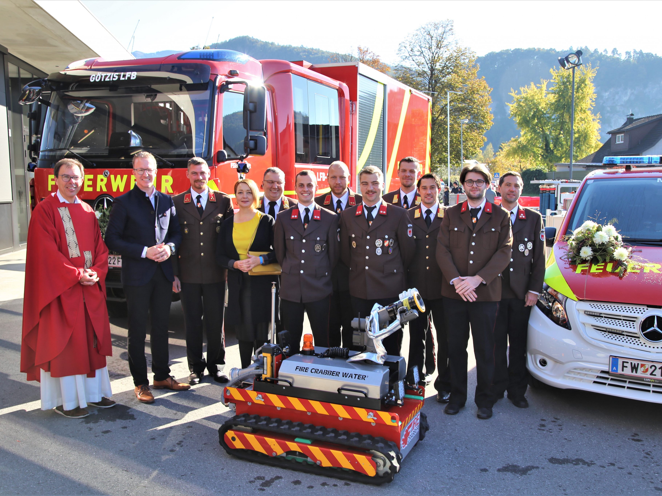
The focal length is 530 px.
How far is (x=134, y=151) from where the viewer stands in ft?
19.7

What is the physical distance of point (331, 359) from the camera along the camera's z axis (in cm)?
364

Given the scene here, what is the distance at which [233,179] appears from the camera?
237 inches

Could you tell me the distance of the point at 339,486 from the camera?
127 inches

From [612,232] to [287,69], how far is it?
4.40 meters

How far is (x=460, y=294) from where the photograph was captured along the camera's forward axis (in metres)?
4.16

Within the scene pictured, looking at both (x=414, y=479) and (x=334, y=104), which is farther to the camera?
(x=334, y=104)

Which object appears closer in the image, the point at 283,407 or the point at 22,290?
the point at 283,407

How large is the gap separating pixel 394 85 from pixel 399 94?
297mm

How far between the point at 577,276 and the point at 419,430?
1.83m

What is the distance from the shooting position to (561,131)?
150ft

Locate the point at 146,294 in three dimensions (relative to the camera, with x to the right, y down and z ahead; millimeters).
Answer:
(-1598, 406, 4566)

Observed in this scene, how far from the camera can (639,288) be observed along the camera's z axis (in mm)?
3951

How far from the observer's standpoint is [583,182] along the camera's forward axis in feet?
17.9

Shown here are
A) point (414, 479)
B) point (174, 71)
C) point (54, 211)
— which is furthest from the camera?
point (174, 71)

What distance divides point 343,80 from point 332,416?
20.6ft

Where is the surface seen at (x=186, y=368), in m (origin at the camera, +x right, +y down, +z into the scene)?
(-1.47, 1.23, 5.39)

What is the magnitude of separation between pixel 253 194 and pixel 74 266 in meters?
1.57

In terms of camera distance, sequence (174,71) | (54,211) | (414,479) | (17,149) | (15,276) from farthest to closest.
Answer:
(17,149)
(15,276)
(174,71)
(54,211)
(414,479)

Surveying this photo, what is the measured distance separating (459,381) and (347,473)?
149 cm

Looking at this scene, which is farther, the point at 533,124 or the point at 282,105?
the point at 533,124

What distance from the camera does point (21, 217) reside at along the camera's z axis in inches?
532

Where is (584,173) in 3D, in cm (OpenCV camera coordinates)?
(2071, -611, 4319)
